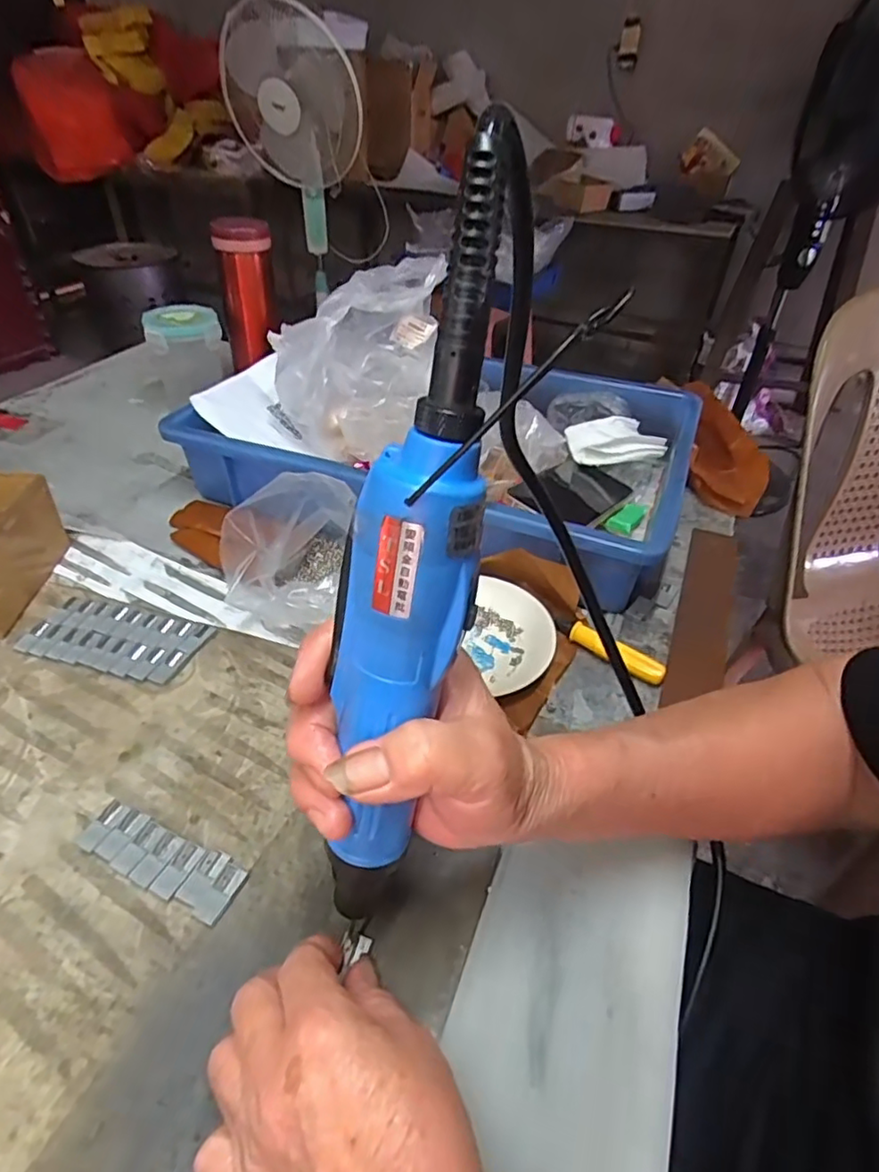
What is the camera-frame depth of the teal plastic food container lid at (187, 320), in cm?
66.9
